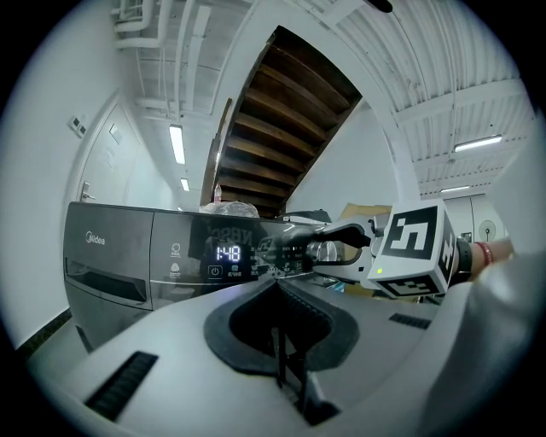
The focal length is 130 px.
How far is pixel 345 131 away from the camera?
1.422 m

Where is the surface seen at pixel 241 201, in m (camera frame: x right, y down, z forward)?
(-0.521, -0.253, 2.040)

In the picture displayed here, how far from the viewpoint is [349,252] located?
0.716 m

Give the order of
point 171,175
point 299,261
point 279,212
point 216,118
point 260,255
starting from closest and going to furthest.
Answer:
point 260,255 → point 299,261 → point 216,118 → point 279,212 → point 171,175

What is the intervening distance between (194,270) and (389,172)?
1.626m

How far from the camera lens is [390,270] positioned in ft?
0.278

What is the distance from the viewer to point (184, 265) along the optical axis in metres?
0.136

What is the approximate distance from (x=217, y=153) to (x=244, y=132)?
703 mm

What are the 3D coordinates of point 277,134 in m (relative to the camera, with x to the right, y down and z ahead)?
(0.041, -0.978, 1.368)

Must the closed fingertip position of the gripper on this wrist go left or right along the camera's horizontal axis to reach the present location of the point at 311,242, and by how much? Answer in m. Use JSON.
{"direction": "right", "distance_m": 0.061}

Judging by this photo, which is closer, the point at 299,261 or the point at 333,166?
the point at 299,261

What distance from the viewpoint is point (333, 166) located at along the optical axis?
159.4 centimetres

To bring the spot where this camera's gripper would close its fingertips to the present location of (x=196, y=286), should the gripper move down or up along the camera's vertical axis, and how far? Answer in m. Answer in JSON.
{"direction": "down", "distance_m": 0.033}

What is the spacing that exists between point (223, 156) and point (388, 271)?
1639mm

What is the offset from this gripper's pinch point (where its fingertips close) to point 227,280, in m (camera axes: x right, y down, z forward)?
(-0.069, 0.029, 0.044)

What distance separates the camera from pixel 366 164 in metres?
1.223

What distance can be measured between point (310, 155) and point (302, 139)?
260 millimetres

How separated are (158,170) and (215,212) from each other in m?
2.755

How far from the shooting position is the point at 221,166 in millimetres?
1466

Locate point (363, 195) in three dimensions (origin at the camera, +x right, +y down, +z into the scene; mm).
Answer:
(989, -251, 1267)

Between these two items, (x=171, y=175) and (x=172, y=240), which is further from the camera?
(x=171, y=175)

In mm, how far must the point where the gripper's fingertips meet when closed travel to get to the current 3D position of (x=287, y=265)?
91

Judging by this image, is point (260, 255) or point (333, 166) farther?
point (333, 166)

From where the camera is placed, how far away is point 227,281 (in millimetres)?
154

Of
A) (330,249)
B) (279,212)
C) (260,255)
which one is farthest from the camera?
(279,212)

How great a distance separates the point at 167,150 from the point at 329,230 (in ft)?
11.020

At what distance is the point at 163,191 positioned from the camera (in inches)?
109.38
